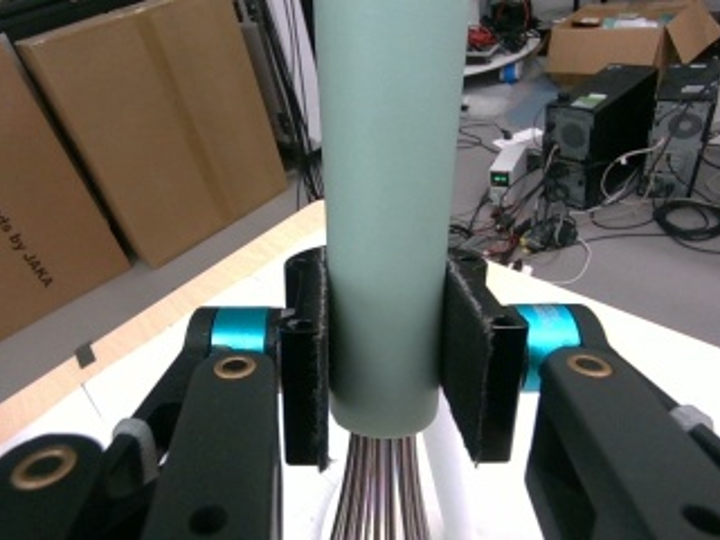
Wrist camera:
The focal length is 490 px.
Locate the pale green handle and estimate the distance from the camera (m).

[385, 203], 0.08 m

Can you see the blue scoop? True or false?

false

